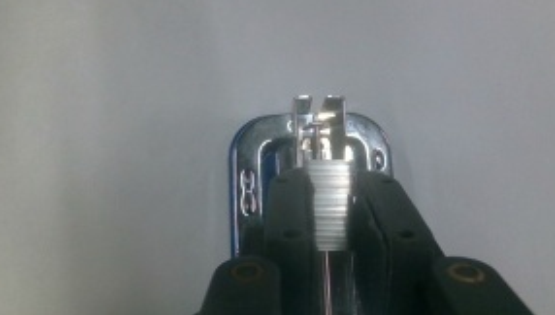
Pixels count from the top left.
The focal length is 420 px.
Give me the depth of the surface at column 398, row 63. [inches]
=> Depth: 6.6 in.
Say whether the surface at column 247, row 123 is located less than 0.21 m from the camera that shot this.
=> Yes.
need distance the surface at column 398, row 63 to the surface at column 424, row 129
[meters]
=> Looks like 0.029 m.
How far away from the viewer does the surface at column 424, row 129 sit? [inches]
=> Depth: 6.3 in.
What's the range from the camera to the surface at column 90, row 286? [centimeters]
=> I'd estimate 14.6 cm.
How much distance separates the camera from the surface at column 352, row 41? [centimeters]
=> About 17.0 cm.
